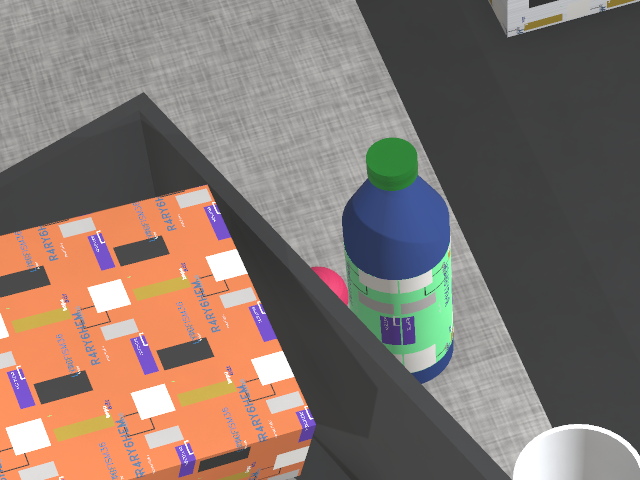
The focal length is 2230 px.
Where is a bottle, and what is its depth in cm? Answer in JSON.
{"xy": [401, 260], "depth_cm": 131.6}
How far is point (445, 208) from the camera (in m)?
1.334
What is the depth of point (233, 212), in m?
1.298
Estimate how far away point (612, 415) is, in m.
2.374
